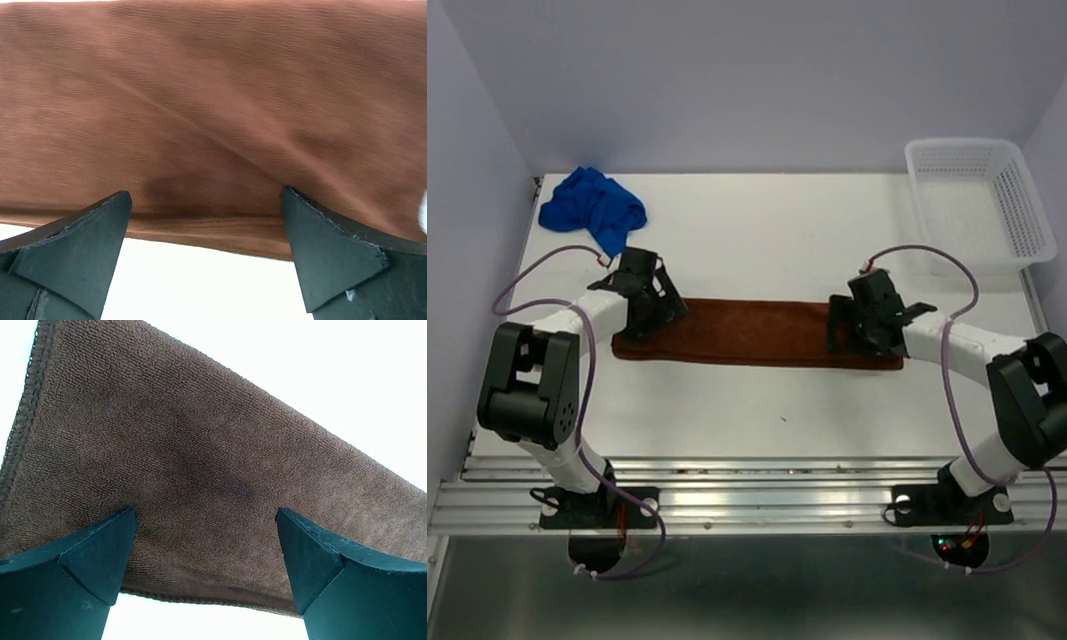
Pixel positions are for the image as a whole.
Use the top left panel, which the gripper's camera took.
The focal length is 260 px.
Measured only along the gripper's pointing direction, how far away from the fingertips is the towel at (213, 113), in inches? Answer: approximately 1.0 in
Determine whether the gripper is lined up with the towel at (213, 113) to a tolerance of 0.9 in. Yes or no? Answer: no
